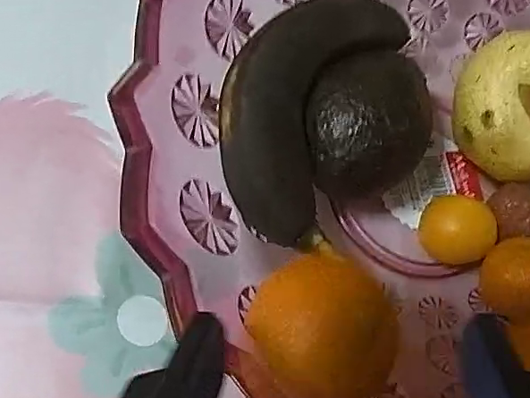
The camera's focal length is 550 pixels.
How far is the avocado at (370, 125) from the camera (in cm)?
22.5
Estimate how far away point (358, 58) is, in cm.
22.1
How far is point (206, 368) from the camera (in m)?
0.094
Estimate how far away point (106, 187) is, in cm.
22.5
